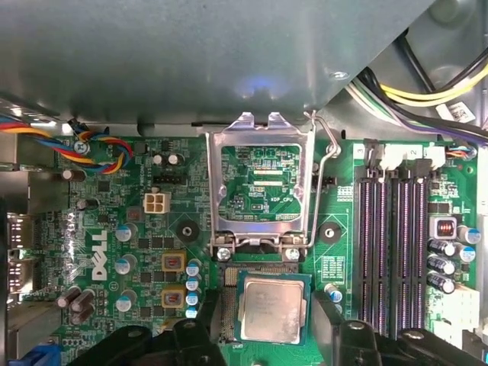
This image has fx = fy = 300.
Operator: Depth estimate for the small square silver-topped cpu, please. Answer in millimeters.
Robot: around 152 millimetres
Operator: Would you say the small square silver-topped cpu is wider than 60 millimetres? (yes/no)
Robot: no
